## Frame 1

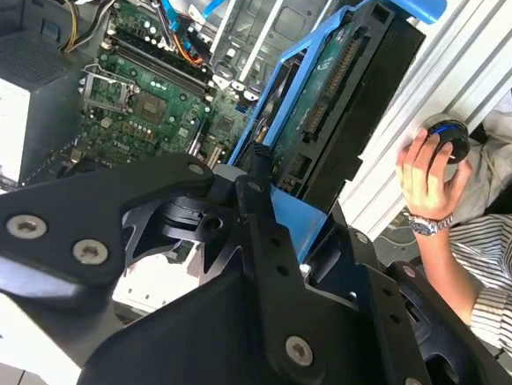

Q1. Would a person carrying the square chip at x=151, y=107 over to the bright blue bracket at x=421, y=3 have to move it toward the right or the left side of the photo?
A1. right

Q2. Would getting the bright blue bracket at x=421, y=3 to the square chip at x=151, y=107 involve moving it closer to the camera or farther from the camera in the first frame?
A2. farther

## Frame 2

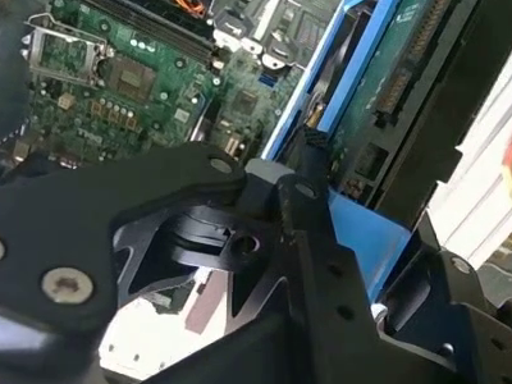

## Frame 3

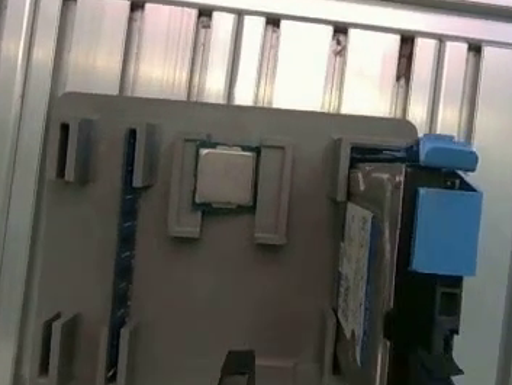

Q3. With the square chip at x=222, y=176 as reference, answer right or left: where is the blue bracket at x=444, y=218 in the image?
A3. right

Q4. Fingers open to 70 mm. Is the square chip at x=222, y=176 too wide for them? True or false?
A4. False.

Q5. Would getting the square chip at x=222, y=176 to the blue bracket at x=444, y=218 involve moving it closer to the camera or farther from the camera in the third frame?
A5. closer

